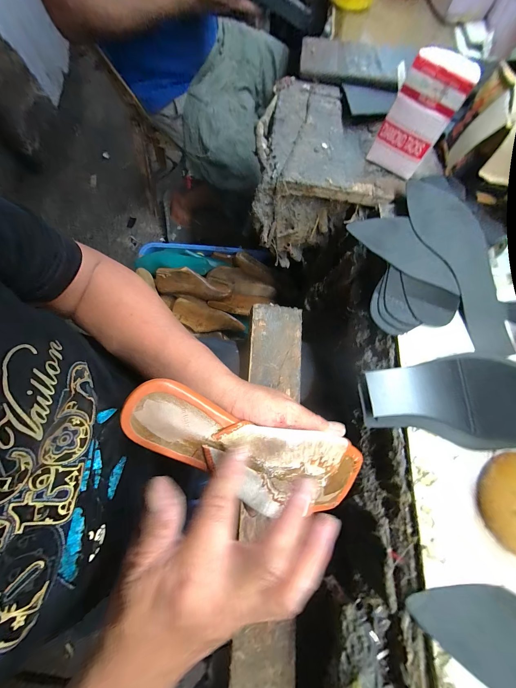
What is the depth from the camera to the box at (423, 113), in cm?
32.9
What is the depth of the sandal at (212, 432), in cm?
22.6
